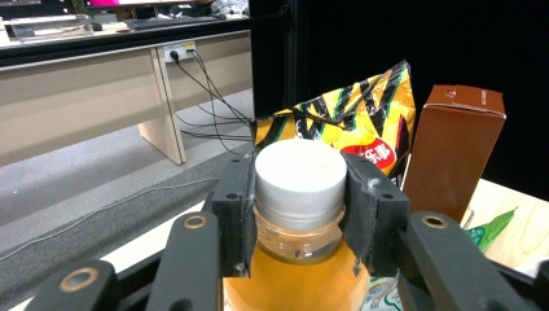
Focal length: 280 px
What depth would a depth sensor at the camera report for point column 442, row 205, in inches? Just the number.
9.1
What depth would a depth sensor at the camera report for the white cap at column 298, row 170, in inches? Just the number.
3.5
What depth would a depth sensor at the camera report for point column 185, row 119, in inches? Just the number.
83.4
What depth would a depth sensor at the camera report for point column 465, row 206, in inches? Just the number.
8.8
What depth would a depth sensor at the camera report for point column 113, row 150, in inches? Just the number.
72.7
What depth would a depth sensor at the camera report for point column 523, row 108, in inches? Just the number.
33.0
Distance to point column 23, row 112 exceeds distance to point column 368, row 83 by how much, in inches? Just the number.
32.9
Could you work out the distance between the white cap at column 298, row 170 and point column 185, row 119, in inches? Just the number.
84.8
